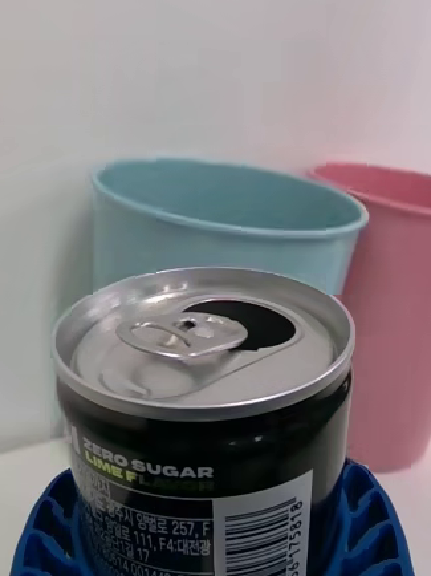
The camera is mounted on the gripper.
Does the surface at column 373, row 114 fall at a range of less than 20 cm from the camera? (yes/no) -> No.
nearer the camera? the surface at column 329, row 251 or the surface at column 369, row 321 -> Weighing the surface at column 329, row 251 against the surface at column 369, row 321 for camera distance, the nearer is the surface at column 329, row 251.
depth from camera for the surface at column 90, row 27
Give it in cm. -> The depth of the surface at column 90, row 27 is 31.5 cm.
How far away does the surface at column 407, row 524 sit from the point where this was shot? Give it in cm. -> The surface at column 407, row 524 sits 38.8 cm from the camera.
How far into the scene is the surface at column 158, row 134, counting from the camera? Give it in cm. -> The camera's distance to the surface at column 158, row 134 comes out to 36.4 cm.
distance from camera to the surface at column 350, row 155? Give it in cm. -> From where the picture was taken, the surface at column 350, row 155 is about 46.6 cm away.
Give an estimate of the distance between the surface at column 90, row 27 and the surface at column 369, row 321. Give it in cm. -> Straight-line distance, the surface at column 90, row 27 to the surface at column 369, row 321: 26.5 cm.
